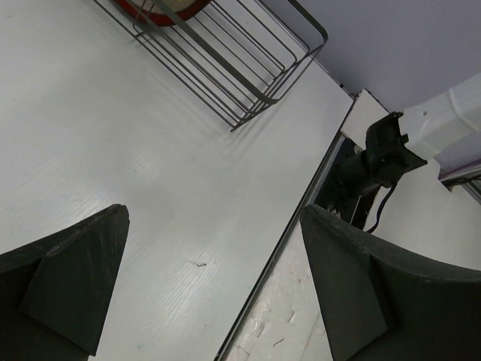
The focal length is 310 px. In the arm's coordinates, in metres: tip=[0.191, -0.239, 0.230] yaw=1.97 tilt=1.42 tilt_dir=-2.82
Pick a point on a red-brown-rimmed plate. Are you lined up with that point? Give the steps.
Red-brown-rimmed plate: pixel (186, 8)
Spot straight below the gripper: (122, 284)
Gap right in the picture ≈ 0.020 m
Gap up in the picture ≈ 0.378 m
Picture right, in the arm's axes = (cos(yaw), sin(yaw)) = (cos(1.97), sin(1.97)) = (-0.389, 0.921)
Picture up, in the arm's axes = (-sin(yaw), cos(yaw)) = (-0.921, -0.389)
Move = gap right * picture right + gap up * picture up = 0.020 * (-0.389, 0.921) + 0.378 * (-0.921, -0.389) = (-0.356, -0.129) m
Target = tip + move = (0.191, -0.239) + (-0.356, -0.129) = (-0.165, -0.368) m
Length of the move = sqrt((-0.356)^2 + (-0.129)^2) = 0.379 m
Lined up (within 0.02 m)? 0.379 >= 0.02, so no
